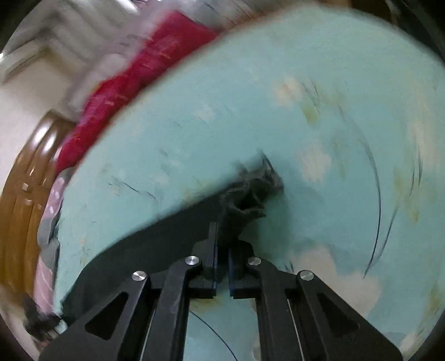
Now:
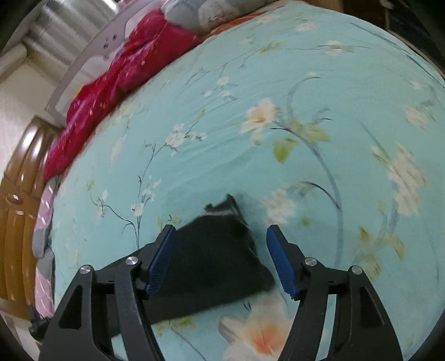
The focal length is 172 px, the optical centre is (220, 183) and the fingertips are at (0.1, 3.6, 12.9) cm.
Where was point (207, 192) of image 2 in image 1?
[240, 155]
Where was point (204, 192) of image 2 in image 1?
[236, 156]
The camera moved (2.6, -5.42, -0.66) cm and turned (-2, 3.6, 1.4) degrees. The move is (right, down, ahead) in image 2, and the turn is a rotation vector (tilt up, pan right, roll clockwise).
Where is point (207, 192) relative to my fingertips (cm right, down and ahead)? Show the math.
In image 1: (240, 155)
Lens distortion: small
Corrected for the turn = (240, 155) rotated by (2, -3.6, -1.4) degrees = (228, 149)
Disparity in y = 149 - 192 = -43 px
Pixels from centre = 149 - 183 = -34 px
Depth = (focal length · move down - pixels from centre · move ahead) / disparity = (172 · (-5.42) - (-34) · (-0.66)) / (-43) = (-932.24 - 22.44) / (-43) = -954.68 / (-43) = 22.2 cm
Right of the camera = (x - centre x) · depth / focal length = (207 - 220) · 22.2 / 172 = -1.7 cm
Down from the camera = (y - centre y) · depth / focal length = (192 - 183) · 22.2 / 172 = 1.2 cm
Offset = (right, down, depth) - fingertips = (-1.7, 1.2, 22.2) - (0.1, 3.6, 12.9) = (-1.8, -2.4, 9.3) cm
Between the fingers? no
